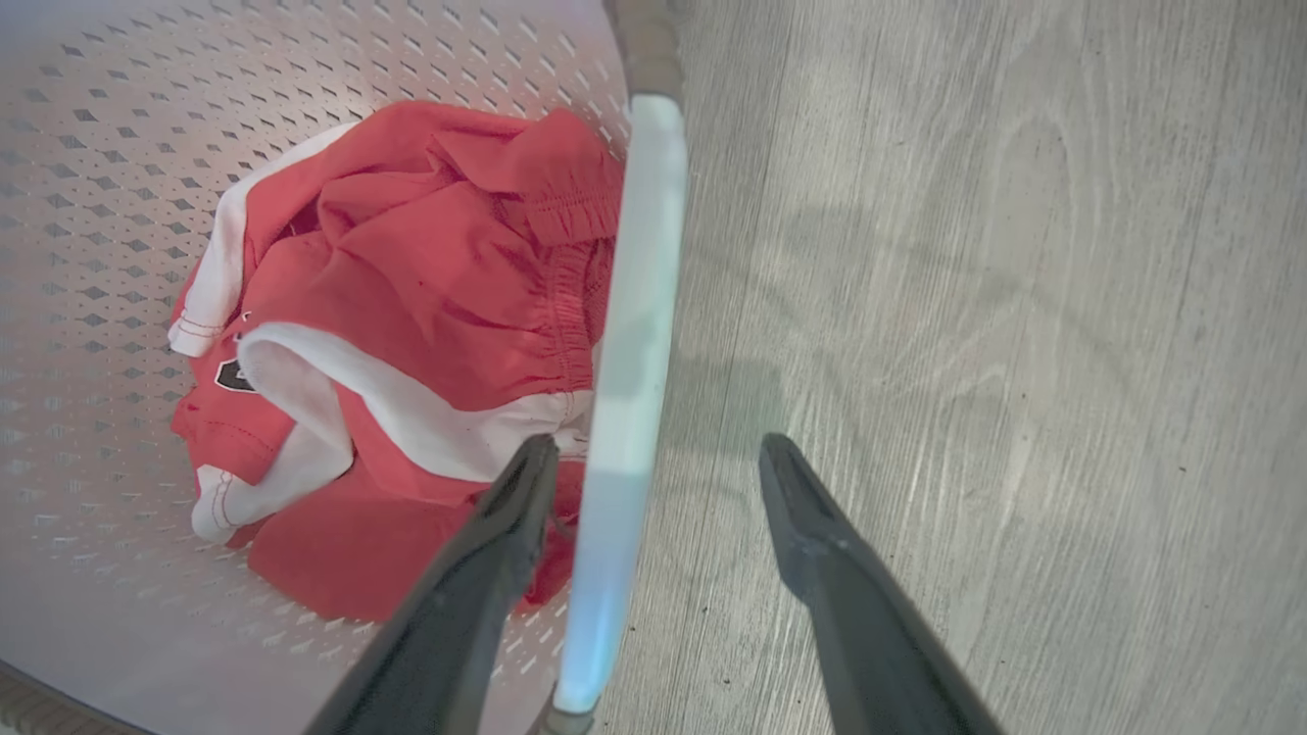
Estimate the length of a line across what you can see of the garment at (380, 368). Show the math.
Actual size ≈ 19.9 cm
Edges: (347, 615), (416, 102)
Apparent size = √((416 - 347)² + (615 - 102)²) = 518 px
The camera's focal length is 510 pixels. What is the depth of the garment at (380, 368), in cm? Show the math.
Distance from the camera = focal length · actual size / apparent size = 510 · 19.9 / 518 = 19.6 cm
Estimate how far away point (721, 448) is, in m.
0.240
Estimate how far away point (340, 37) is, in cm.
16.4
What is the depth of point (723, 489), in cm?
24.0
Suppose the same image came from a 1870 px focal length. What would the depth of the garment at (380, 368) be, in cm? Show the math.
Distance from the camera = focal length · actual size / apparent size = 1870 · 19.9 / 518 = 71.8 cm
